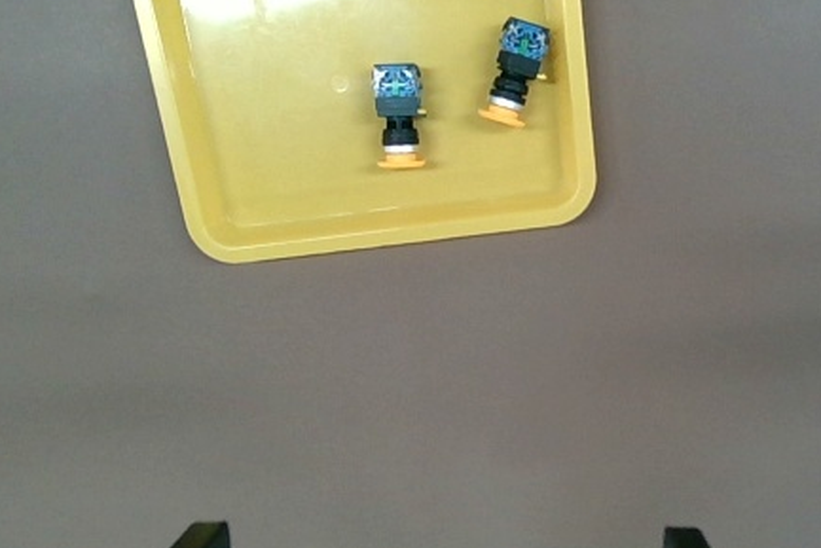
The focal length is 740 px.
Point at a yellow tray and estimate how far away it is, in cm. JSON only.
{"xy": [273, 2], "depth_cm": 57.9}
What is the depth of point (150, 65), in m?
0.57
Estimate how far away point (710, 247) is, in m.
0.62
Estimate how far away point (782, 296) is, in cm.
63.6
